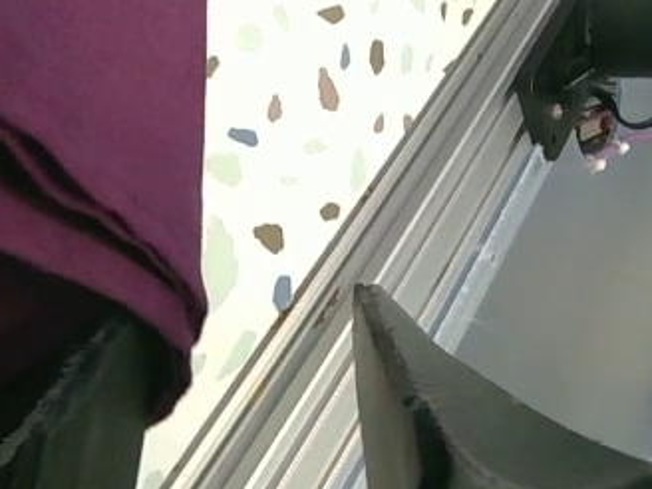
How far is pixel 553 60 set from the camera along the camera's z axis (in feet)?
1.580

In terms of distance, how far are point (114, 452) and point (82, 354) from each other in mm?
14

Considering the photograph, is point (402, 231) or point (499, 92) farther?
point (499, 92)

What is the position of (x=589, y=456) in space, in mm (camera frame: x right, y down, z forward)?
(24, 19, 74)

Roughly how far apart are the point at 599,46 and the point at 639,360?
1.158ft

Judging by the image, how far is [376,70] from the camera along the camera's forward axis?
0.351 metres

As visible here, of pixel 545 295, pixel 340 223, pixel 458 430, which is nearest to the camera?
pixel 458 430

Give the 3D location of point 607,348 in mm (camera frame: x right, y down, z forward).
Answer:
(232, 85, 660)

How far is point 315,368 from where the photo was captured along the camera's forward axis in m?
0.345

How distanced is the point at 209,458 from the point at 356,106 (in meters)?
0.159

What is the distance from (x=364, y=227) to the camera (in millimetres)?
362

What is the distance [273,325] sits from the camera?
0.320 metres

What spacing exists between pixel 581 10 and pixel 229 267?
0.328 m

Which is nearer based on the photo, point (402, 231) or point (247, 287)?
point (247, 287)

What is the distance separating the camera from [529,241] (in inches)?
19.92

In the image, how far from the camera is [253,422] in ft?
1.049

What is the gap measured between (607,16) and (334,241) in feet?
0.881

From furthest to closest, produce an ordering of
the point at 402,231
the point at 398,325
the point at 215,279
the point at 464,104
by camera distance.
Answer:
1. the point at 464,104
2. the point at 402,231
3. the point at 215,279
4. the point at 398,325

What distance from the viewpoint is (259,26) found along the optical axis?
11.30 inches

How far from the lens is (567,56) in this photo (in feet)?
1.614

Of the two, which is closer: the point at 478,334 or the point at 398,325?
the point at 398,325

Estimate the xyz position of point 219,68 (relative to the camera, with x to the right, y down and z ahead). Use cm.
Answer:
(-3.9, -6.4, 27.4)

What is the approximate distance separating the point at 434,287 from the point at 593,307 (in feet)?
0.820
